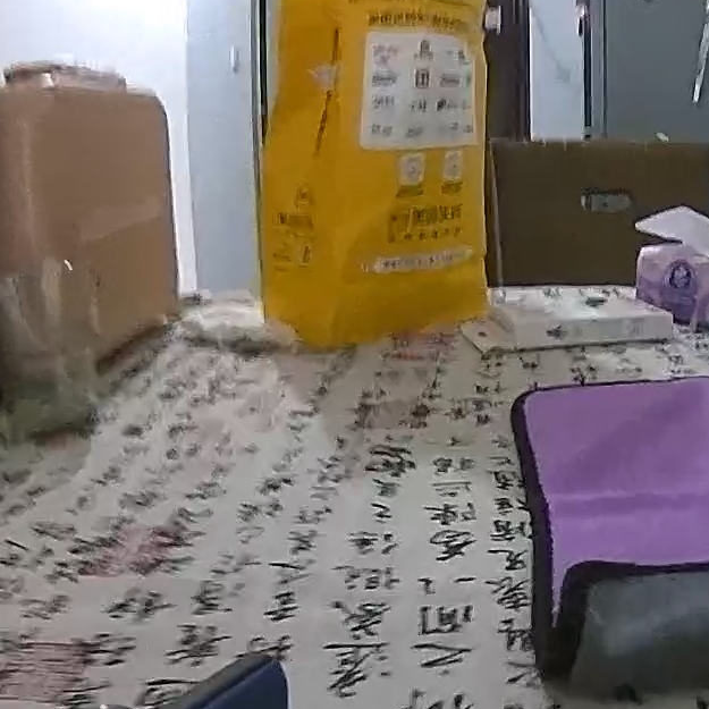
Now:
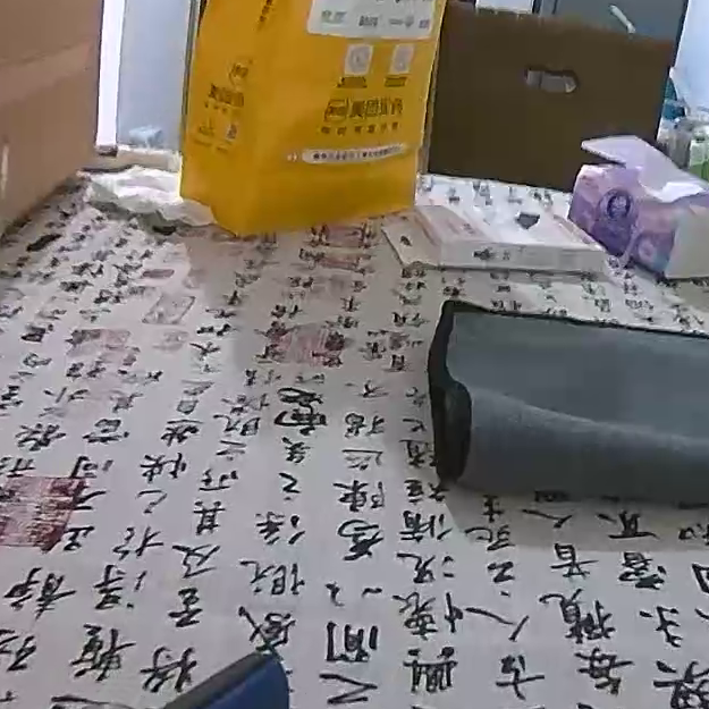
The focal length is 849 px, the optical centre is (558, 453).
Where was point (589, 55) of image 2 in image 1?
[639, 170]
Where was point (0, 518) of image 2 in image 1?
[103, 558]
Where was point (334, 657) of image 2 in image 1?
[425, 633]
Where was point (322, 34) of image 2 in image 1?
[374, 149]
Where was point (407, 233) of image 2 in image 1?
[483, 328]
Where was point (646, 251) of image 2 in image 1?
out of view
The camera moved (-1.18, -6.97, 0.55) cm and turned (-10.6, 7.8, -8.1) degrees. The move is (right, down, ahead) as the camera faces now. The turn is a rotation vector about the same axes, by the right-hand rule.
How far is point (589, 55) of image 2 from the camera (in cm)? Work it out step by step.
In image 1: (639, 170)
Lens distortion: too large to triangulate
Estimated depth ≈ 131.3 cm
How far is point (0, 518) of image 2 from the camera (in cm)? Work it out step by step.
In image 1: (103, 558)
Lens distortion: too large to triangulate
Estimated depth ≈ 28.8 cm
